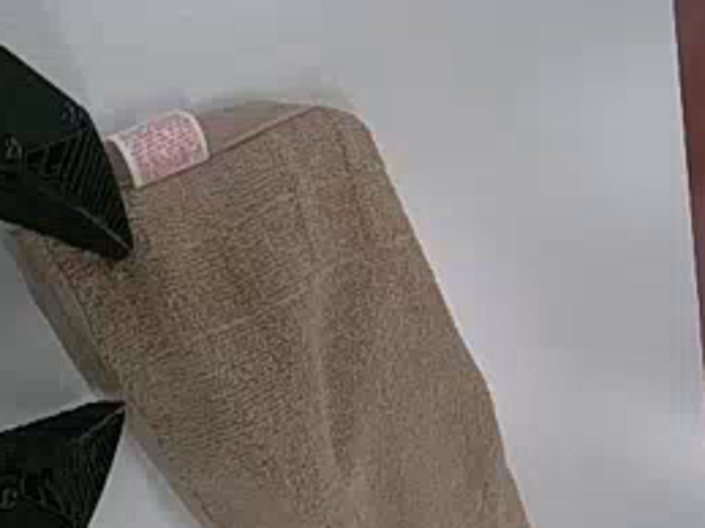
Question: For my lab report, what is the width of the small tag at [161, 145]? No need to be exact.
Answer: Roughly 2 cm

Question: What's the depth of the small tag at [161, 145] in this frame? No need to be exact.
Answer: Roughly 19 cm

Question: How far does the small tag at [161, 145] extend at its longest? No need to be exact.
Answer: Roughly 3 cm

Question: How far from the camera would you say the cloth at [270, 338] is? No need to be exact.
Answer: Roughly 21 cm

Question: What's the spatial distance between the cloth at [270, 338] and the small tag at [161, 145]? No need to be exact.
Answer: Roughly 7 cm

